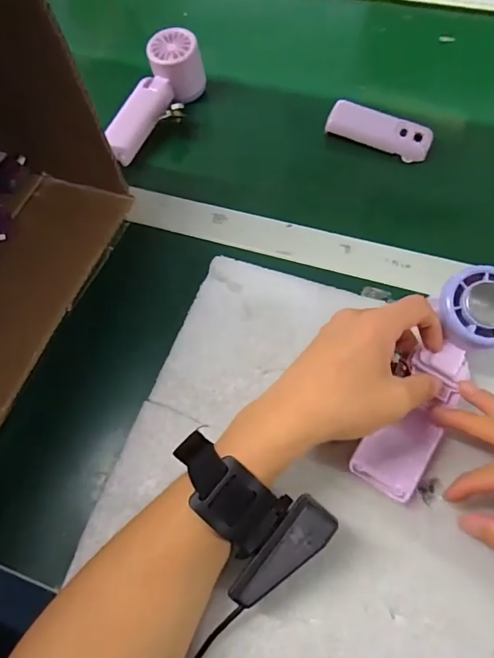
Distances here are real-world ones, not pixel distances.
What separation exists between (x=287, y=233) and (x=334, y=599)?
0.959 ft

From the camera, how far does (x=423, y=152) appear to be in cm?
45.3

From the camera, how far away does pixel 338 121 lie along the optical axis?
467 millimetres

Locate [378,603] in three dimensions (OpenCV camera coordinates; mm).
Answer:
(79, 166, 271)

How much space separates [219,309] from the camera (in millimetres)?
371

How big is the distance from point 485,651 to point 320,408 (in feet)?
0.55

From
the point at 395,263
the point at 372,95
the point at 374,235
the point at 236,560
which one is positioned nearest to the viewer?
the point at 236,560

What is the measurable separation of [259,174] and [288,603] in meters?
0.52

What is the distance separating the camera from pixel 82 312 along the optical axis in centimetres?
39.4

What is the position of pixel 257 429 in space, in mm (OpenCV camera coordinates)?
(6, 58, 260)

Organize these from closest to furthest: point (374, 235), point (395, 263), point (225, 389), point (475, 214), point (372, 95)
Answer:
point (225, 389), point (395, 263), point (475, 214), point (374, 235), point (372, 95)

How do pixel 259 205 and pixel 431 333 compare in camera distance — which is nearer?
pixel 431 333

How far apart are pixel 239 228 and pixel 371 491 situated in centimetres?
25.6

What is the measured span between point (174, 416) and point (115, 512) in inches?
2.94

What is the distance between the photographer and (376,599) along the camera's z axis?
0.27 metres

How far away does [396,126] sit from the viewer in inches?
17.97

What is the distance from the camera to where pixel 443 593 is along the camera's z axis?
0.894 ft

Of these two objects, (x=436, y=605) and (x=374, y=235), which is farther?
(x=374, y=235)

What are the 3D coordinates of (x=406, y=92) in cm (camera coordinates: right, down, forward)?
(28.6, -42.6, 80.9)

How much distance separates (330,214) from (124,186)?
1.082 feet

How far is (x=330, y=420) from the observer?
0.852ft

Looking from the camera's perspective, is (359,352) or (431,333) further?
(431,333)

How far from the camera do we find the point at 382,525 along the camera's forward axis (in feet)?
0.96
